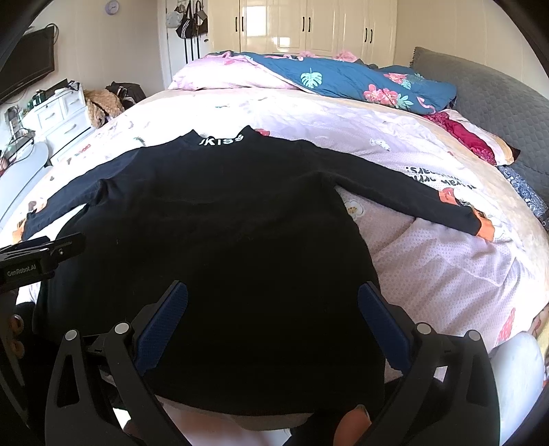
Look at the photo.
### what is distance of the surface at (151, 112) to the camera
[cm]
Around 60.9 centimetres.

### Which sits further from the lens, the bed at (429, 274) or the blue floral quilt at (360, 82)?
The blue floral quilt.

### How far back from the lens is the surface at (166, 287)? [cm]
Around 17.5 centimetres.

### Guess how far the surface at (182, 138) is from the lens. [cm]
Around 41.0 centimetres.

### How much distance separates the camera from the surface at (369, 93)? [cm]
Around 85.3 centimetres.

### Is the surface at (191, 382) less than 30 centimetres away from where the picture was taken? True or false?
True.

